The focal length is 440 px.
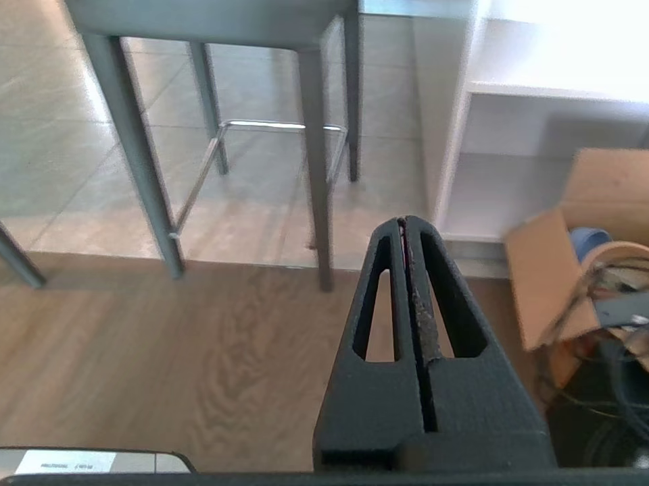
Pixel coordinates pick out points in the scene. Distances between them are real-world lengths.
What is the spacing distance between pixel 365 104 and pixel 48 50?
147.5 centimetres

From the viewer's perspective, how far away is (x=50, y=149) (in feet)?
4.850

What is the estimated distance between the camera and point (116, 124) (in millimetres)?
804

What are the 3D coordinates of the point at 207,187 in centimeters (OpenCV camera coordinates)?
(-33.9, -16.4, 132.1)

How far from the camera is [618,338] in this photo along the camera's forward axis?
608 mm

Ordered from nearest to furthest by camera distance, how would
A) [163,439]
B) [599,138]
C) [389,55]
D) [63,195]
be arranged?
[163,439] → [599,138] → [63,195] → [389,55]

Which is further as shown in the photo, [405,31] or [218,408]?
[405,31]

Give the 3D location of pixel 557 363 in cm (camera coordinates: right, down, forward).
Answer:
(45.2, 23.4, 79.6)

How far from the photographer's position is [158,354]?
923mm

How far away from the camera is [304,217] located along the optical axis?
120.9cm

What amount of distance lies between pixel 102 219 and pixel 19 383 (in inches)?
18.67

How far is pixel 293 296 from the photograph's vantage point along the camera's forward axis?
3.325 ft

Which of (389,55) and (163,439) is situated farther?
(389,55)

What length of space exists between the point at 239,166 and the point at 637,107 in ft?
3.681

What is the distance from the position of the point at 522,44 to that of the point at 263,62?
1361mm

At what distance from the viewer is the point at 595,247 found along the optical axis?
2.749ft

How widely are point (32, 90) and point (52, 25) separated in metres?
0.727

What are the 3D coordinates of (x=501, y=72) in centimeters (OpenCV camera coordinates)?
(31.3, -30.0, 73.5)

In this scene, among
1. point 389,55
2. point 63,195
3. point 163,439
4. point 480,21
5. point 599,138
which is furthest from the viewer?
point 389,55

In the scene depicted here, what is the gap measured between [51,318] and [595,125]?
4.551 ft

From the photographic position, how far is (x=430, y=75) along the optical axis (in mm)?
1174

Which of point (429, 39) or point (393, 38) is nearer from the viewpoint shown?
point (429, 39)

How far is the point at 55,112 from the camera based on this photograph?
165.3 cm
